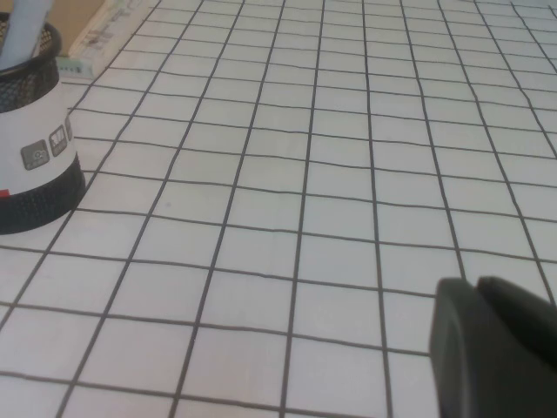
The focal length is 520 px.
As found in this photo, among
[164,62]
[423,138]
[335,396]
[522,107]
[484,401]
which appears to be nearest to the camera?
[484,401]

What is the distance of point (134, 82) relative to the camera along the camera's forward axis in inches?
18.37

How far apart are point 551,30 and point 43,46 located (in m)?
0.562

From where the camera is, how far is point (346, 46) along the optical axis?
54.7cm

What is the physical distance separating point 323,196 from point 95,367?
0.589ft

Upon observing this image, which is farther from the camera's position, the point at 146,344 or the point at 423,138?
the point at 423,138

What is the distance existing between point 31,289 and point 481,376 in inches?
10.28

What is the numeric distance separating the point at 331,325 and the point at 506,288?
0.174 meters

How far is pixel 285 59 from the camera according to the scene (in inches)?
20.32

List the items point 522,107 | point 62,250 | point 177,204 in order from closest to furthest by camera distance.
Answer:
point 62,250 < point 177,204 < point 522,107

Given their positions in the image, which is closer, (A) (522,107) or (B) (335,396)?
(B) (335,396)

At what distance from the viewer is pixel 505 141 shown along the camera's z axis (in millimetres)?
419

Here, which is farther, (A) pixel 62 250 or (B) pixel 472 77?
(B) pixel 472 77

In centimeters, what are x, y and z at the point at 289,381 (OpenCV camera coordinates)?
(0.8, 7.9, 24.9)

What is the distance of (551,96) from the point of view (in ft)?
1.584

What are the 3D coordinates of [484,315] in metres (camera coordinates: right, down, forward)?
(0.038, 0.018, 0.094)

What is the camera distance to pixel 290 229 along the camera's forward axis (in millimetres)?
329

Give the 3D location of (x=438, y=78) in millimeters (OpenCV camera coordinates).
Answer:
(157, -129, 499)

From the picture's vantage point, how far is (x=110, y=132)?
402 mm

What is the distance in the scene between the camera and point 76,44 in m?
0.473

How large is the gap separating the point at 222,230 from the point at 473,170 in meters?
0.193

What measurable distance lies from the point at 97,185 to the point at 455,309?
0.972ft

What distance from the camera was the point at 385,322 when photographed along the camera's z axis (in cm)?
27.8
